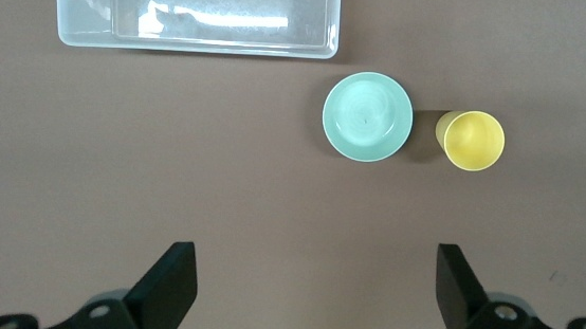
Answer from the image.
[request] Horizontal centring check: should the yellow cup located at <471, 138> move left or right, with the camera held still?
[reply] left
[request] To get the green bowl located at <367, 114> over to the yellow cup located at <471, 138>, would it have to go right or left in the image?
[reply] right
